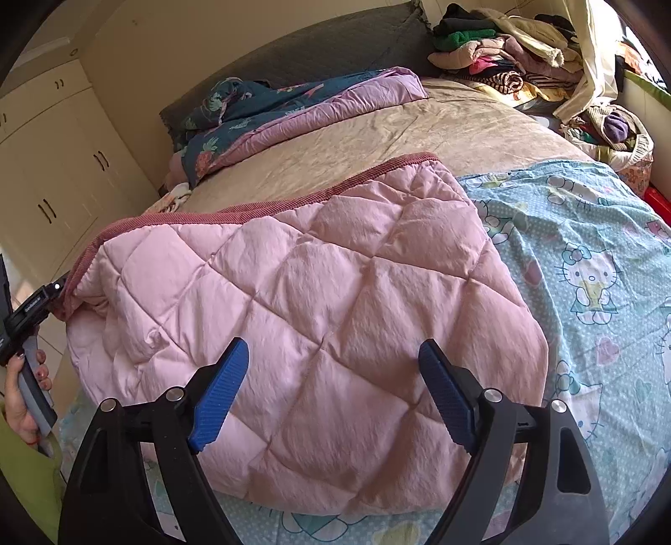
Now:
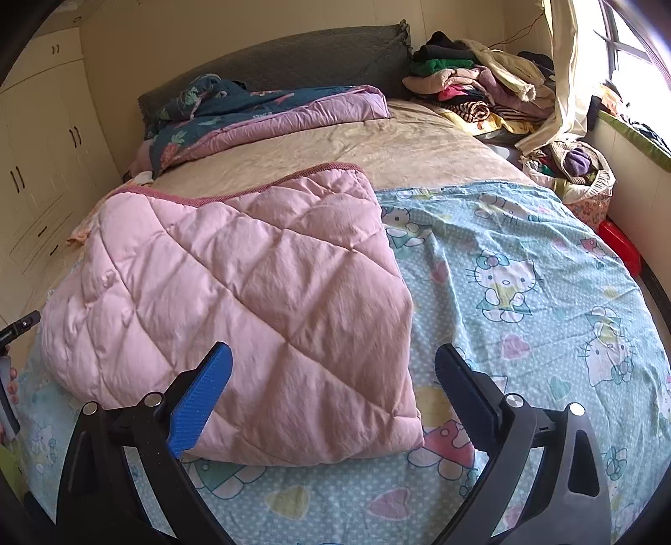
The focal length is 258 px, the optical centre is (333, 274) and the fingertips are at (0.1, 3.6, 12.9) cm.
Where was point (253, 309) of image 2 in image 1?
[364, 375]
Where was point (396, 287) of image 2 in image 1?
[528, 324]
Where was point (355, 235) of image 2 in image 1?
[467, 258]
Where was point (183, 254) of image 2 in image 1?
[246, 301]
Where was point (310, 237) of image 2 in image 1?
[412, 266]
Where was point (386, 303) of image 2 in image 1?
[524, 351]
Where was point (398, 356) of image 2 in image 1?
[536, 397]
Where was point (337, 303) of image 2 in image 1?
[472, 359]
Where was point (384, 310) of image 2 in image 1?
[523, 360]
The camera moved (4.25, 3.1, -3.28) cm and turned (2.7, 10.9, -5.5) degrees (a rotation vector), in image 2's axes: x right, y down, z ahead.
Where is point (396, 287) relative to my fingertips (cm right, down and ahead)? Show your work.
In image 1: (528, 324)
Lens distortion: too large to triangulate
Estimated depth: about 16.4 cm
Right of the camera = (x - centre x) * depth / focal length = (396 - 333) * 16.4 / 258 = 4.0 cm
Down from the camera = (y - centre y) * depth / focal length = (287 - 274) * 16.4 / 258 = 0.8 cm
From the fingertips = (right, down, depth) - fingertips = (4.0, 0.8, 16.4) - (0.1, 3.6, 12.9) = (3.9, -2.8, 3.5) cm
Would the fingertips close on that exact spot? no
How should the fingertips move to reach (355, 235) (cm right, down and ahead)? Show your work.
In image 1: (467, 258)
Lens distortion: too large to triangulate
Estimated depth: about 19.7 cm
Right of the camera = (x - centre x) * depth / focal length = (355 - 333) * 19.7 / 258 = 1.7 cm
Down from the camera = (y - centre y) * depth / focal length = (235 - 274) * 19.7 / 258 = -3.0 cm
From the fingertips = (right, down, depth) - fingertips = (1.7, -3.0, 19.7) - (0.1, 3.6, 12.9) = (1.6, -6.6, 6.8) cm
Would the fingertips close on that exact spot? no
